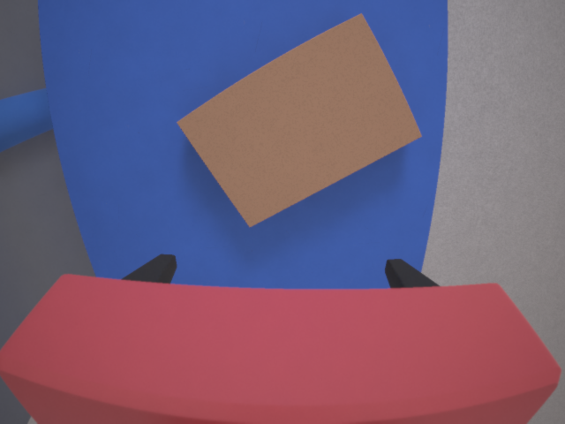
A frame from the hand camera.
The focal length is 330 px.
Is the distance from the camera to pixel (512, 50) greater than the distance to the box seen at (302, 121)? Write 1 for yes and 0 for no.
1

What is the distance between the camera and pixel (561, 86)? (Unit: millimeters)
Around 898 mm.

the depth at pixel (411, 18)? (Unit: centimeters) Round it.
Around 33 cm.

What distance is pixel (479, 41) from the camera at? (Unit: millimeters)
Around 863 mm.

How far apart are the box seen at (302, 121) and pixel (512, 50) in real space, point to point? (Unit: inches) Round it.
Around 41 in.

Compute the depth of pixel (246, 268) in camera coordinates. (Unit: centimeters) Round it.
Around 48 cm.

